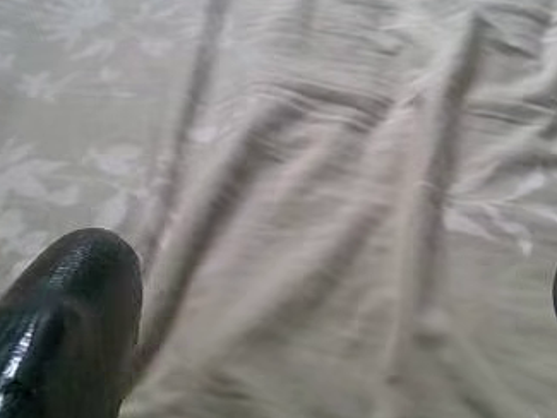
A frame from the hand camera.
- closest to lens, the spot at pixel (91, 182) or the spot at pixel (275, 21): the spot at pixel (91, 182)
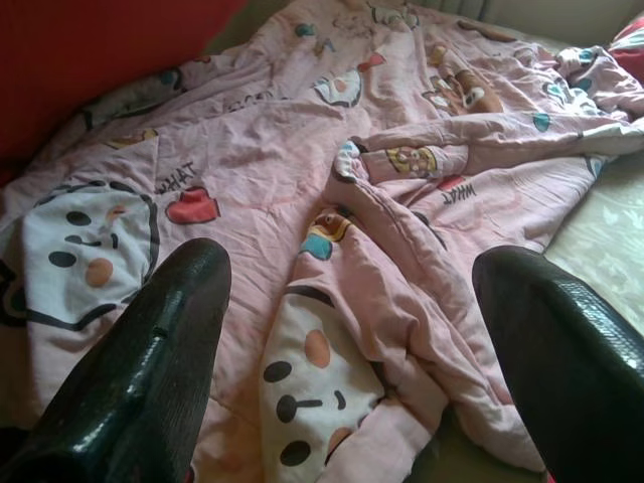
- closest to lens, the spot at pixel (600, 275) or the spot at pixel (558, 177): the spot at pixel (600, 275)
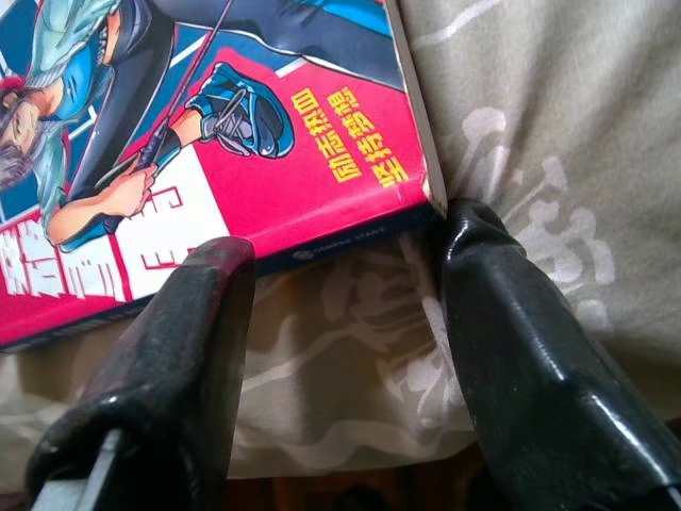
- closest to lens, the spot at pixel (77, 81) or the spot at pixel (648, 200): the spot at pixel (648, 200)
